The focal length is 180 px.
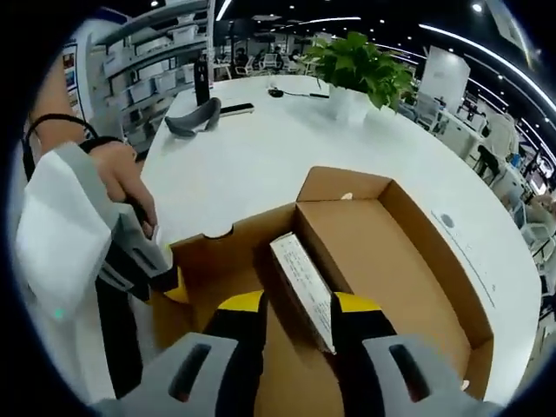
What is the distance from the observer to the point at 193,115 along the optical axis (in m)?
0.446

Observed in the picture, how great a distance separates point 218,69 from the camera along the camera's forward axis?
3073 millimetres

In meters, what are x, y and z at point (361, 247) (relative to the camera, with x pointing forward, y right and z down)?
(0.161, 0.065, 0.033)

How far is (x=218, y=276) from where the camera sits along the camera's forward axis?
7.72 inches

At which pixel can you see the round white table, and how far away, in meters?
(278, 139), 0.431 meters

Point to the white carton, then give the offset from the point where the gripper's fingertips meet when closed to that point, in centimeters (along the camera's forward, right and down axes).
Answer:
(300,282), offset (1.9, -0.5, 0.4)

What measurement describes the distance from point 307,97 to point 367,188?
72.8 cm

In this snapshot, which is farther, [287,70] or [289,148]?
[287,70]

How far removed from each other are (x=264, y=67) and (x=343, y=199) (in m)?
5.591

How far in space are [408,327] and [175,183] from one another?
417mm

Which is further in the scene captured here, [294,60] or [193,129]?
[294,60]

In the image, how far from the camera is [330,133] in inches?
18.90

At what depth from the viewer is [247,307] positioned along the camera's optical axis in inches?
3.35

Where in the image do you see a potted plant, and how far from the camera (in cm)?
(356, 65), 36.4 cm

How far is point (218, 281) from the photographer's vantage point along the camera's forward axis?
0.199 metres

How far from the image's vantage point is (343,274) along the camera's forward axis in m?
0.128

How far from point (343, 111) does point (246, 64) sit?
4870mm

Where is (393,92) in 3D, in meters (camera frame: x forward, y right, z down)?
(0.408, 0.306, -0.365)

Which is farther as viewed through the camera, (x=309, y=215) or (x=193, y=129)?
(x=193, y=129)

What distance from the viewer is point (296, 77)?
119.6 cm
